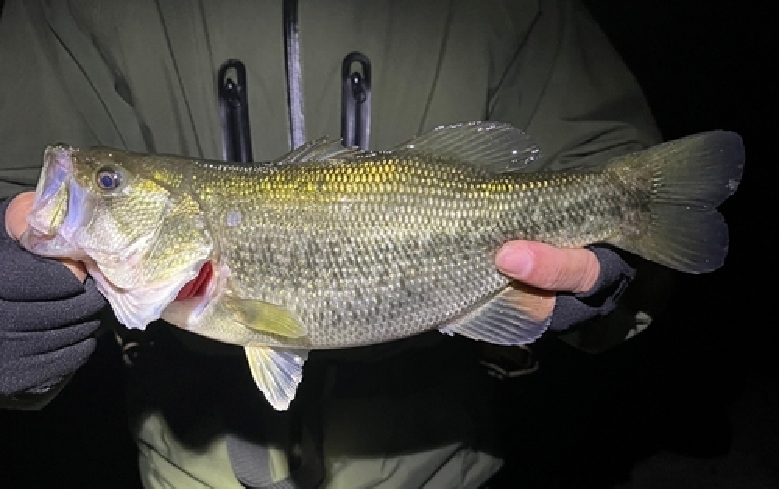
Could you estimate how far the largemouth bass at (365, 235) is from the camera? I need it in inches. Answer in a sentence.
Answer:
Seen from the camera, the largemouth bass at (365, 235) lies at a depth of 29.2in.
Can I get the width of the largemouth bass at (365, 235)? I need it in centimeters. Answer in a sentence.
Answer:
The breadth of the largemouth bass at (365, 235) is about 11.0cm.
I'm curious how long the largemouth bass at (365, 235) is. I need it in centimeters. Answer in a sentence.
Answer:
The true length of the largemouth bass at (365, 235), not its pixel size, is 40.0cm.
